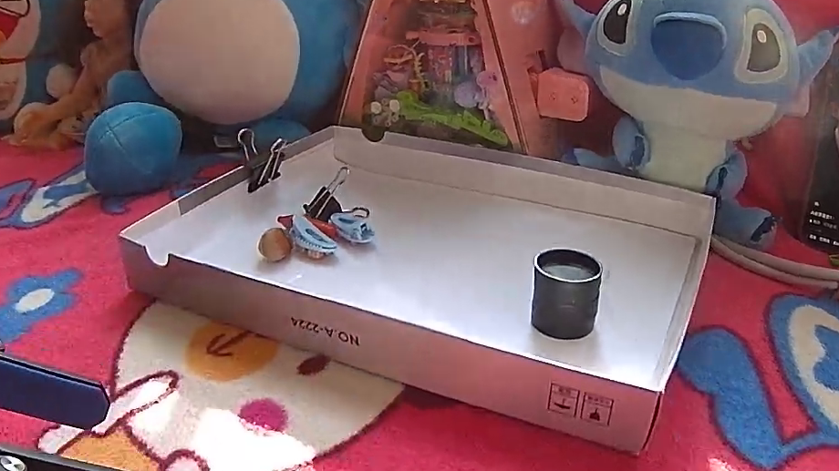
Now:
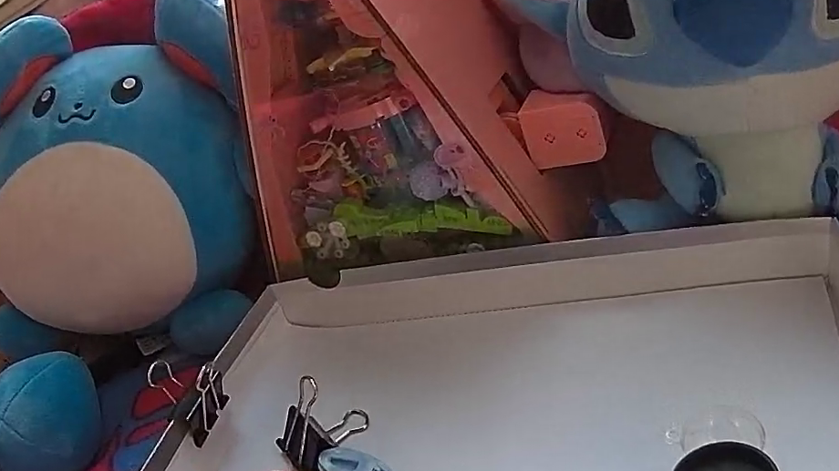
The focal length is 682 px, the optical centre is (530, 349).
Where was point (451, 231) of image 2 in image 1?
[468, 132]
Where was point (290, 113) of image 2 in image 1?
[397, 21]
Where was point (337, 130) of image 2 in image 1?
[422, 43]
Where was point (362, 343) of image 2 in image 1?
[380, 181]
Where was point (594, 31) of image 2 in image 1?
[603, 35]
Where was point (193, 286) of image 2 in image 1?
[280, 107]
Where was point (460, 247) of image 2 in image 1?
[469, 143]
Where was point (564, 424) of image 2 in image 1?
[491, 248]
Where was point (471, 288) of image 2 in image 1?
[466, 170]
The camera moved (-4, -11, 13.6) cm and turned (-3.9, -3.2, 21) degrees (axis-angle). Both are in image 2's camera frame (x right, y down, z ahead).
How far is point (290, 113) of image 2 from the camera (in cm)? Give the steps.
Match in image 1: (397, 21)
Lens distortion: too large to triangulate
Estimated depth ≈ 31.8 cm
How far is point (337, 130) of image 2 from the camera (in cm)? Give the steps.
Match in image 1: (422, 43)
Lens distortion: too large to triangulate
Estimated depth ≈ 32.6 cm
